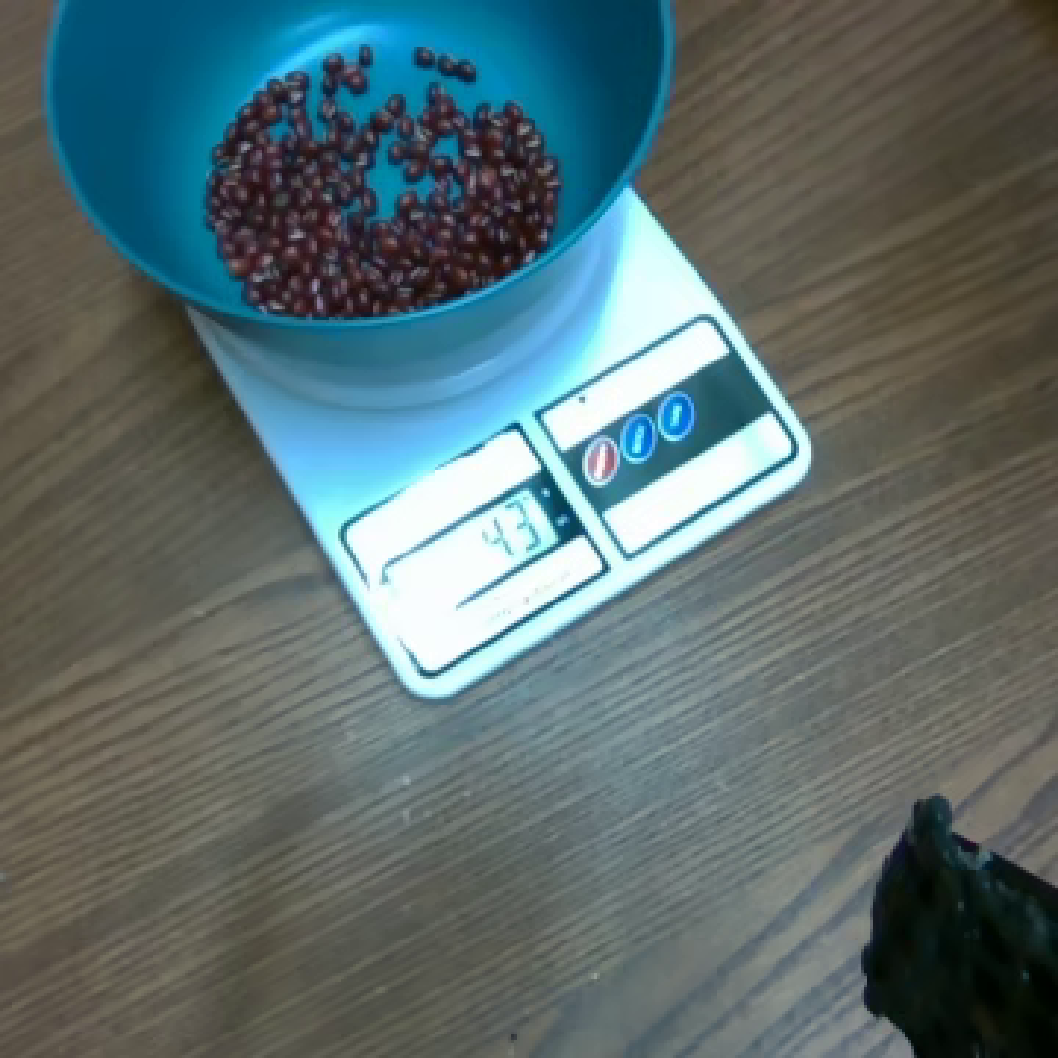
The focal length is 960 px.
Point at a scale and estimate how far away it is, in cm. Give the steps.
Pixel: (509, 483)
Endpoints: (306, 514), (704, 282)
Size in pixels = √((704 − 306)² + (514 − 282)²) = 461 px
Actual size ≈ 15.2 cm
Distance = focal length × actual size ÷ size in pixels = 960 × 15.2 ÷ 461 = 31.7 cm
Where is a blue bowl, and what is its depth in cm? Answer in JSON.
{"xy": [157, 63], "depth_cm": 29.1}
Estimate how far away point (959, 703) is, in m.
0.299
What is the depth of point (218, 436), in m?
0.338
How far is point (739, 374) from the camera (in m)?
0.311
